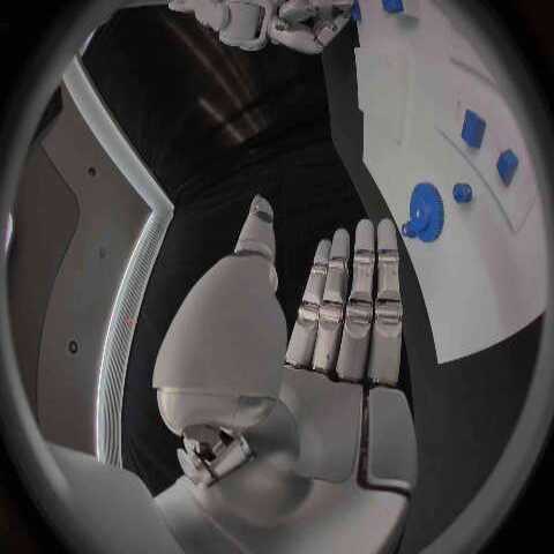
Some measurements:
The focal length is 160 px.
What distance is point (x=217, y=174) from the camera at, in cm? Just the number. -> 129.3
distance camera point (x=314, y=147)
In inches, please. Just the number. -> 40.7
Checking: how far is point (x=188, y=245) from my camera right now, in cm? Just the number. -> 118.6
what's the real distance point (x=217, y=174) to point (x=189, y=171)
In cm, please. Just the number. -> 29.5
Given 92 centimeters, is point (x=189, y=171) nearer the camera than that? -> Nope.
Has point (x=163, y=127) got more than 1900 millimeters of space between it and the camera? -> Nope.
